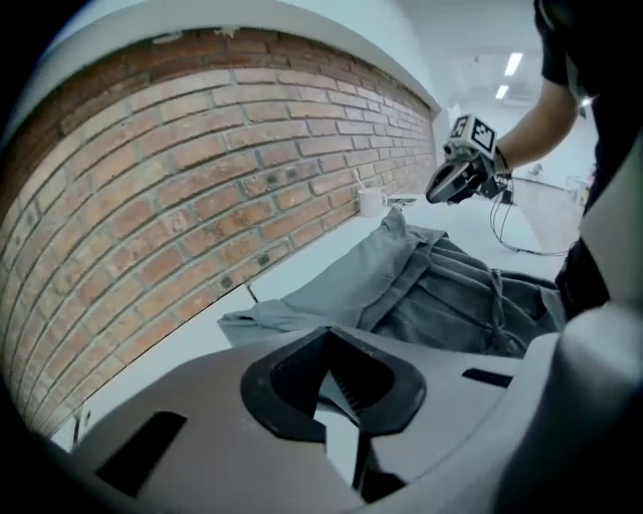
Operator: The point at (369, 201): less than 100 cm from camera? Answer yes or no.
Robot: Yes.
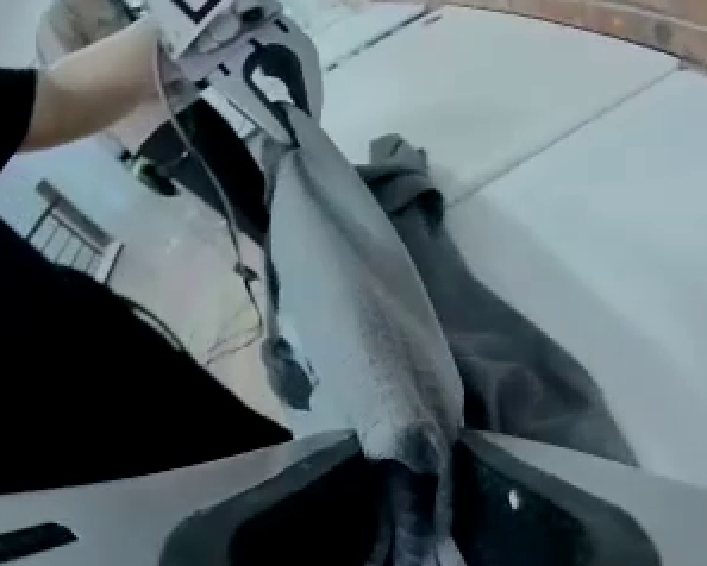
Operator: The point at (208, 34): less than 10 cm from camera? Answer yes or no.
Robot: No.
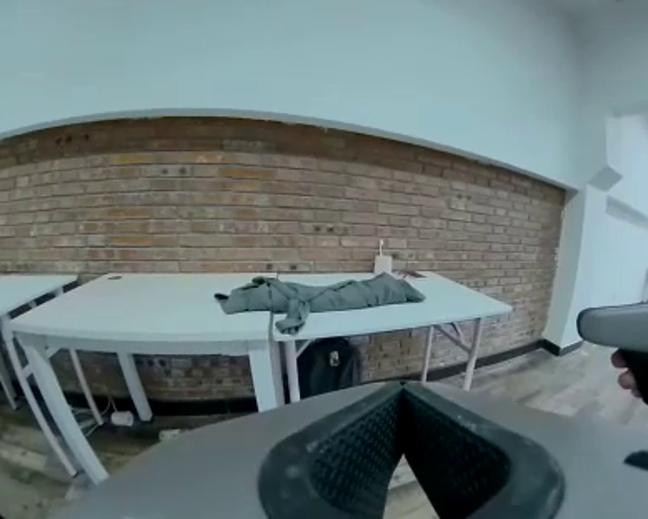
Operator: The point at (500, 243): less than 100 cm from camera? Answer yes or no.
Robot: No.
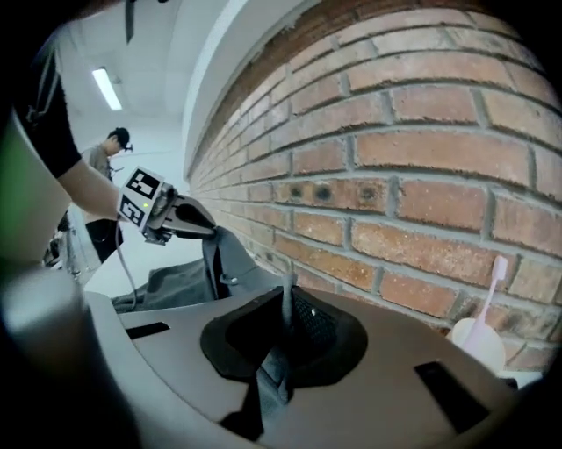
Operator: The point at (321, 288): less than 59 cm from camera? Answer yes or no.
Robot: Yes.
